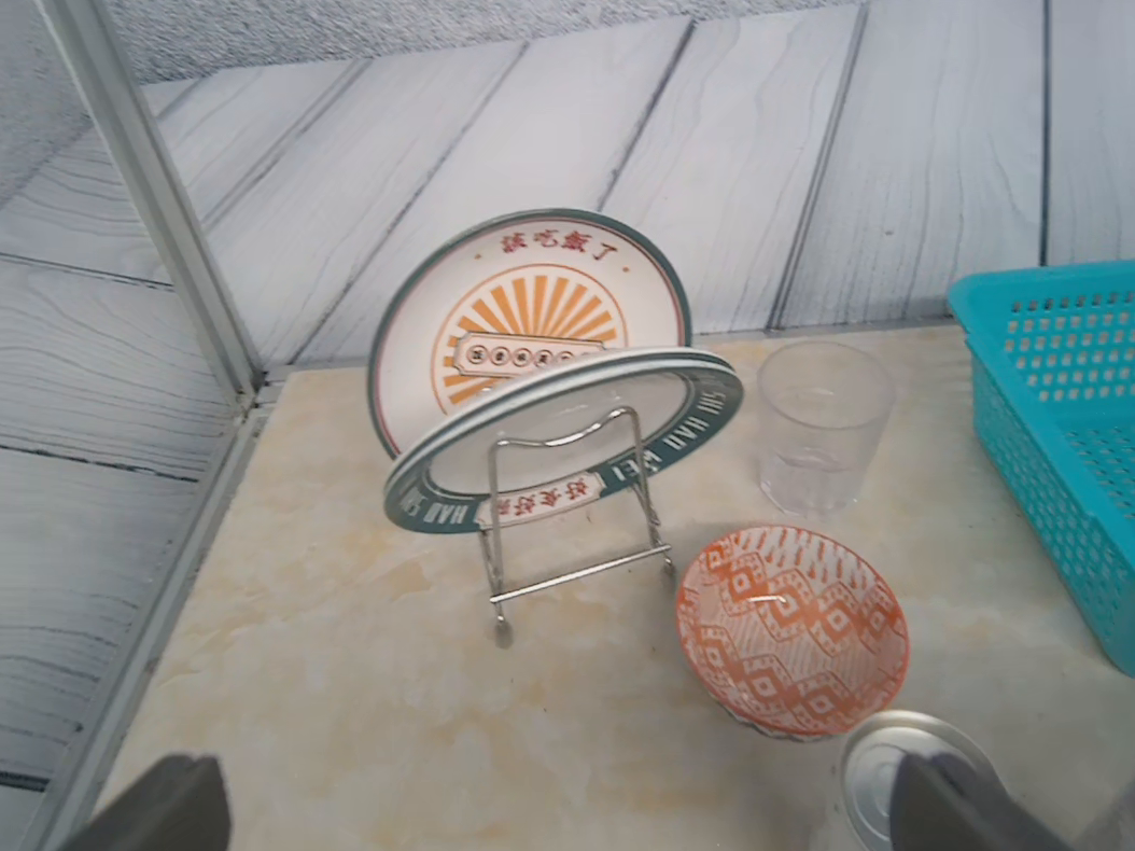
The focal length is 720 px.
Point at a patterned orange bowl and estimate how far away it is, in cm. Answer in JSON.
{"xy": [786, 614], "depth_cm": 42.2}
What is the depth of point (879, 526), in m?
0.474
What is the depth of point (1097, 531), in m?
0.349
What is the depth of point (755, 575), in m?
0.425
